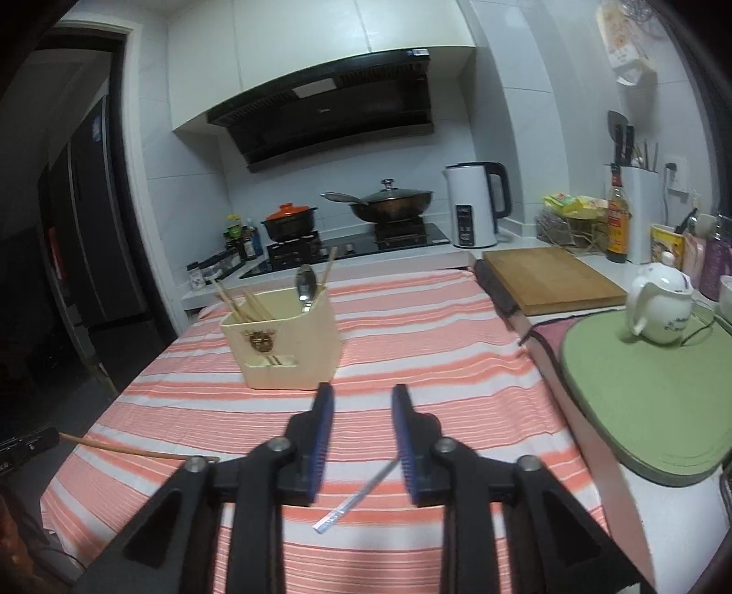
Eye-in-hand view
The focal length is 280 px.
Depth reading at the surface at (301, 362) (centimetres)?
Roughly 40.2 cm
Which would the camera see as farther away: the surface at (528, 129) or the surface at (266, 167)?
The surface at (266, 167)
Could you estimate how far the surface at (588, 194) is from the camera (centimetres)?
Roughly 58.6 cm
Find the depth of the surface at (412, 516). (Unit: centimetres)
Roughly 21.2 cm
